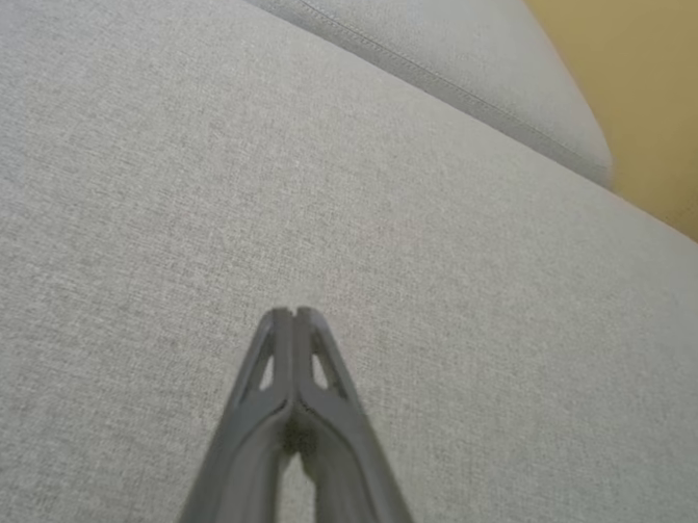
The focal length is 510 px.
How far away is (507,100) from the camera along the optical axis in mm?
664

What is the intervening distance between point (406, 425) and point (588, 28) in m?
1.045

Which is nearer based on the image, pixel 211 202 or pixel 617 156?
pixel 211 202

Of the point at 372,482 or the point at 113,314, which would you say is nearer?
the point at 372,482

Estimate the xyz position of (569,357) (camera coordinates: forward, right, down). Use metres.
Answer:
(0.283, 0.117, 0.051)

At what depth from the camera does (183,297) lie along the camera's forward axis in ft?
0.615

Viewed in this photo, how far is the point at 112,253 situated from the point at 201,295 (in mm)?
37

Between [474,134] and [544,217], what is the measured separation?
0.100m

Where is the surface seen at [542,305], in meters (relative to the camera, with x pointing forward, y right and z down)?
(0.300, 0.108, 0.025)

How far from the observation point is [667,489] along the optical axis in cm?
26.1

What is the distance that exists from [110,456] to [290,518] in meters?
0.060

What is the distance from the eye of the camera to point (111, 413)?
0.153 metres

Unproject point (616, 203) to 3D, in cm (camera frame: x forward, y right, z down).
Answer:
(49.3, 24.2, -5.3)

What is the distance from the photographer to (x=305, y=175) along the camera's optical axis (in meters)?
0.268

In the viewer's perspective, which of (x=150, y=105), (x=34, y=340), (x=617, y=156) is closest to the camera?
(x=34, y=340)

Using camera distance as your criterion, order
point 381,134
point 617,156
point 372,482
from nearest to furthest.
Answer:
point 372,482 → point 381,134 → point 617,156

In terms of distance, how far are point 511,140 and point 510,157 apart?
0.051m

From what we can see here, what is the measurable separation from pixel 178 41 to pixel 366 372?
0.227 metres

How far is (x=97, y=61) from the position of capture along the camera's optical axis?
0.248m

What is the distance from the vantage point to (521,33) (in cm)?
85.9

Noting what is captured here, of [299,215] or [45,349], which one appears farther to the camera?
[299,215]

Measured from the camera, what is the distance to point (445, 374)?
0.757 feet

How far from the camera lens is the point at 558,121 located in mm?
704
